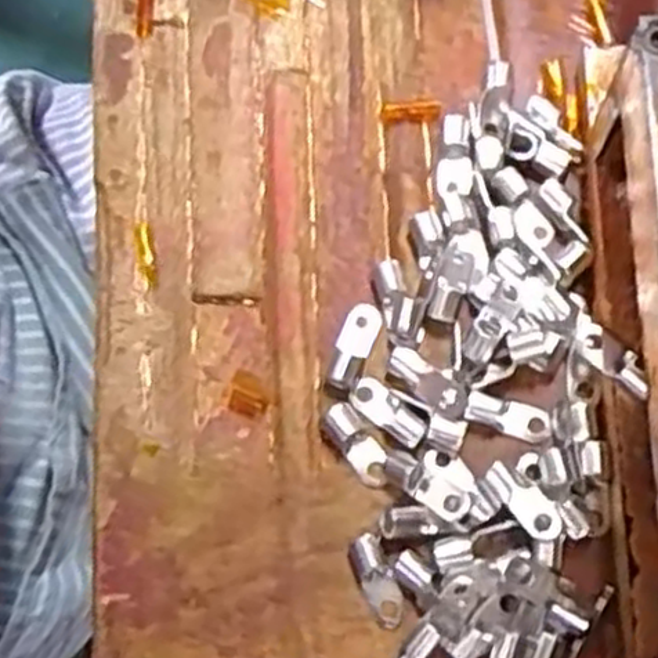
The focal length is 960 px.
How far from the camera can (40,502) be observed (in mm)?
423

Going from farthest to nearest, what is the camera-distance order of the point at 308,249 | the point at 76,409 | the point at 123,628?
the point at 76,409
the point at 308,249
the point at 123,628

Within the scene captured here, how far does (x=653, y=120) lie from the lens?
0.909ft

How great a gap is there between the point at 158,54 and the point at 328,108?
0.235 ft

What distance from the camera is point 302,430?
342 millimetres

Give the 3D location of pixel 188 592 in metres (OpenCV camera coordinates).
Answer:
(-0.048, 0.090, 0.329)

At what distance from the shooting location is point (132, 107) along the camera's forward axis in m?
0.381

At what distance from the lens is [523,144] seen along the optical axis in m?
0.357

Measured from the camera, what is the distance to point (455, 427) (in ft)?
1.082

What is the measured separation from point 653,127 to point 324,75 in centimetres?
14.8

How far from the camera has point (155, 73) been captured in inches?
15.08

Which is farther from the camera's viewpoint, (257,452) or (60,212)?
(60,212)

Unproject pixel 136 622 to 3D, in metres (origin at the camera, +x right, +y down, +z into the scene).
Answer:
(-0.066, 0.100, 0.327)

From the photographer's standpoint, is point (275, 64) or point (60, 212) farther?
point (60, 212)

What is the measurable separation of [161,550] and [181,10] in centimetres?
21.4

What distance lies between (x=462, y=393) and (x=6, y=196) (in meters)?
0.271

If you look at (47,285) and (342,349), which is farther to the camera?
(47,285)

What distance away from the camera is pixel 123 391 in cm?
34.8

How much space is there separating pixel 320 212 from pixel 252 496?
4.32 inches

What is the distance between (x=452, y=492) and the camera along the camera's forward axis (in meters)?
0.324

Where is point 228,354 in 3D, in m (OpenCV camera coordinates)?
(-0.037, 0.009, 0.352)

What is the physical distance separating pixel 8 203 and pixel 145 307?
16.3cm

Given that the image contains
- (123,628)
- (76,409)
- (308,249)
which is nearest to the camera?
(123,628)
